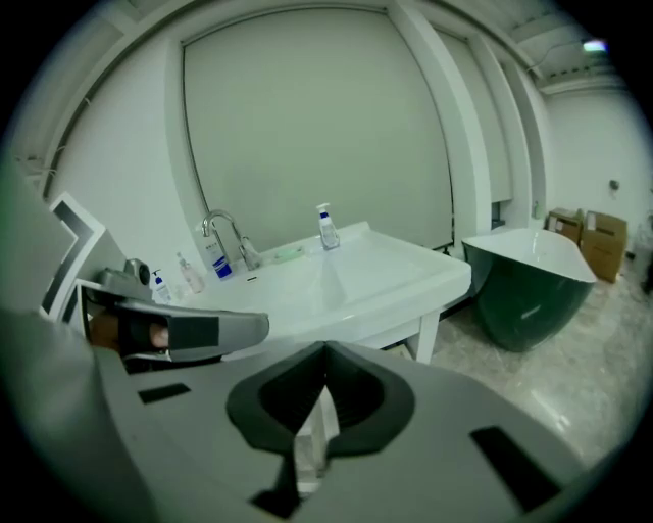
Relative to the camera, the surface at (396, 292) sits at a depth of 21 cm.
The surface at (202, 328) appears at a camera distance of 7 cm.
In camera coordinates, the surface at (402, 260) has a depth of 32 cm.
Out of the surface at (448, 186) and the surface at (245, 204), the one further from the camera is the surface at (448, 186).
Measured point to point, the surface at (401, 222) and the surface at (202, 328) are 101 cm apart.
